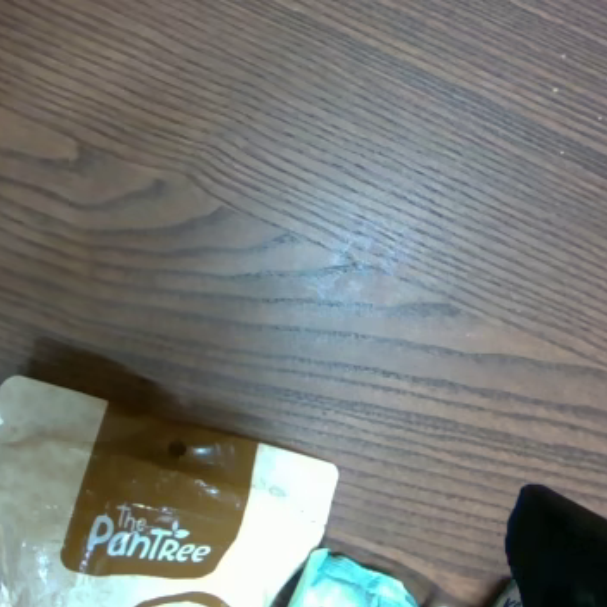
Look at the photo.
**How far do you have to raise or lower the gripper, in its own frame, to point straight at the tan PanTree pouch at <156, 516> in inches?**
Down 4.0 inches

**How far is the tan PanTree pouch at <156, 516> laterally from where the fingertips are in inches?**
Left 1.3 inches

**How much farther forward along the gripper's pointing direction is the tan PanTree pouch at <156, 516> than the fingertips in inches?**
3.8 inches

